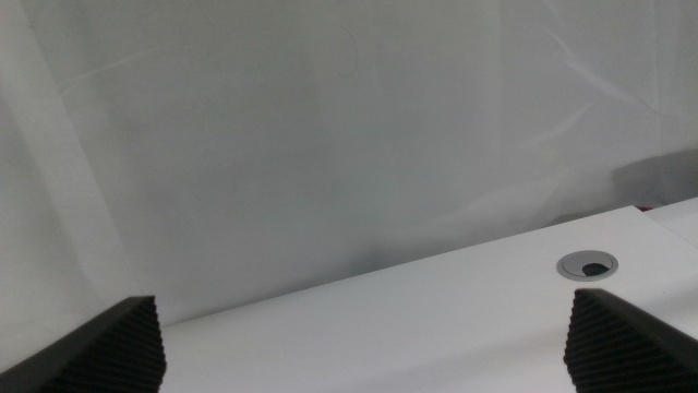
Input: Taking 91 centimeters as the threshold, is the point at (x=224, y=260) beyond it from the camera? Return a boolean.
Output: False
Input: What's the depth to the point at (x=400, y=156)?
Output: 59 centimeters
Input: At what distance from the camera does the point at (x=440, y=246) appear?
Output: 64 centimeters
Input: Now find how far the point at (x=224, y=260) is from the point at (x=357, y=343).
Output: 21 centimeters
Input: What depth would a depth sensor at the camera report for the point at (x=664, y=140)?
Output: 63 centimeters
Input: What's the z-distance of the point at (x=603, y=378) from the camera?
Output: 10 centimeters
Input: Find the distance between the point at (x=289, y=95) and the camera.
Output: 56 centimeters
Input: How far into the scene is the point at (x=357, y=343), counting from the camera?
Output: 49 centimeters
